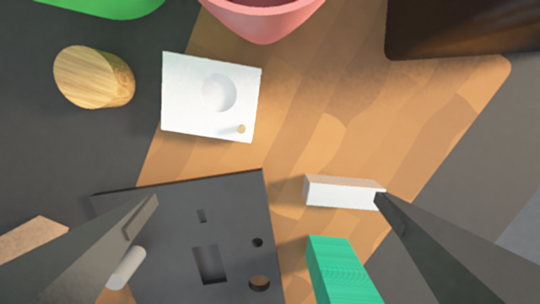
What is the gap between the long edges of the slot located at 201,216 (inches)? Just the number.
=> 0.3
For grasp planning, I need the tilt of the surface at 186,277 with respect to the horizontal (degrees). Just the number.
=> 0
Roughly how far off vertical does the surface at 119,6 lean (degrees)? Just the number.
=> 9
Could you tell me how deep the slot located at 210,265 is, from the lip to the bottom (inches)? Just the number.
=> 0.3
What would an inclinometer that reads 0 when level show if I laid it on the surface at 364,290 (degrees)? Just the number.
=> 90
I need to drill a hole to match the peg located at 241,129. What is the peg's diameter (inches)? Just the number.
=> 0.3
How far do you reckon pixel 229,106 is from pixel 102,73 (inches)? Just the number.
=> 4.3
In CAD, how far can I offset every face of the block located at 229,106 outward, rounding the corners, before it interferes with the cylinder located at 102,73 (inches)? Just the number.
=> 1.5
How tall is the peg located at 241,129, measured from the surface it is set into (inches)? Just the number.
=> 0.4
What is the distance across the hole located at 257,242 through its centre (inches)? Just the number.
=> 0.6
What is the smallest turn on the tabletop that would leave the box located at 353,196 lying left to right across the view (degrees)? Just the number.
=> 6
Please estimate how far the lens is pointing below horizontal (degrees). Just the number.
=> 74
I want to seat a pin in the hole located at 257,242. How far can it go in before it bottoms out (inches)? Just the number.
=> 0.3
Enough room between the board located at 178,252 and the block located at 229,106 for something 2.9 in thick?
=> no
